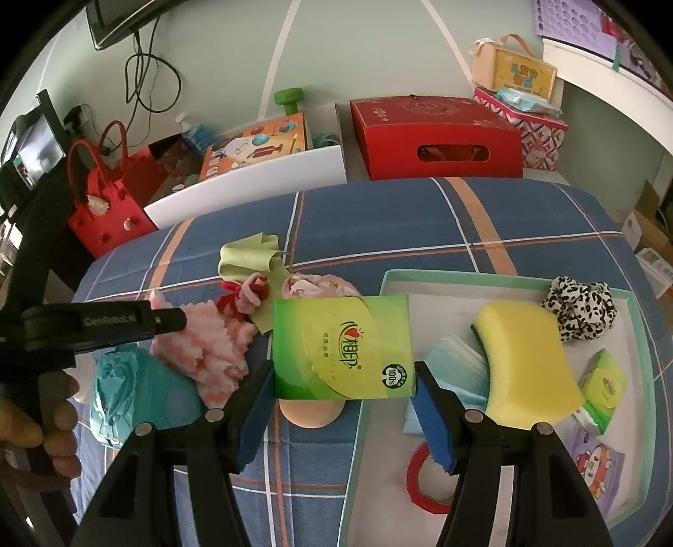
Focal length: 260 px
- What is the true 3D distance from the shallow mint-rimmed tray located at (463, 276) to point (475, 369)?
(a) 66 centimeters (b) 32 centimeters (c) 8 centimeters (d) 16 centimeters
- c
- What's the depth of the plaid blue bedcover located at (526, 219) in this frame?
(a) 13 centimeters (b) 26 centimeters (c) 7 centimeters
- b
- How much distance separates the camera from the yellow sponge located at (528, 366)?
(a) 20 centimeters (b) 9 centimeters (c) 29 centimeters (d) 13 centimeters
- d
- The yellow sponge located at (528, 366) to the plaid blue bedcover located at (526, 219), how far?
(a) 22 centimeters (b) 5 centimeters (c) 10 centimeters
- a
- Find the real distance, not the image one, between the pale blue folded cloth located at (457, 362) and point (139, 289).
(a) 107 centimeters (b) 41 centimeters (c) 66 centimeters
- b
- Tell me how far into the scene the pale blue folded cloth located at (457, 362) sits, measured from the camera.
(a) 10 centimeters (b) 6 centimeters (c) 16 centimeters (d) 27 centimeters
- c
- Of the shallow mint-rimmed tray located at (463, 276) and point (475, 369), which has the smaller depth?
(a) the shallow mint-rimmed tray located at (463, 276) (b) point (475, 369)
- b
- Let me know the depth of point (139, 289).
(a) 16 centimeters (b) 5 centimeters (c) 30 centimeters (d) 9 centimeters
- c
